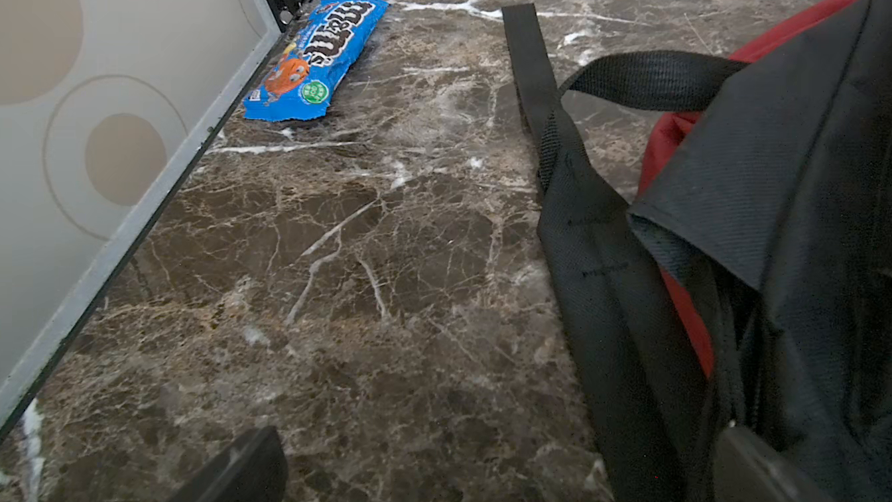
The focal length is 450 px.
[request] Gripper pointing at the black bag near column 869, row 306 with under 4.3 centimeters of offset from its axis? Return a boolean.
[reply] false
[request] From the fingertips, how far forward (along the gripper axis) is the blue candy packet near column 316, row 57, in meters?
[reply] ~0.241 meters
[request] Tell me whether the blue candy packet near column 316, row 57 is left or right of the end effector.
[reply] left
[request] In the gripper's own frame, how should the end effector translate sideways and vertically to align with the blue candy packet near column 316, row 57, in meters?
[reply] 0.120 meters left; 0.031 meters up
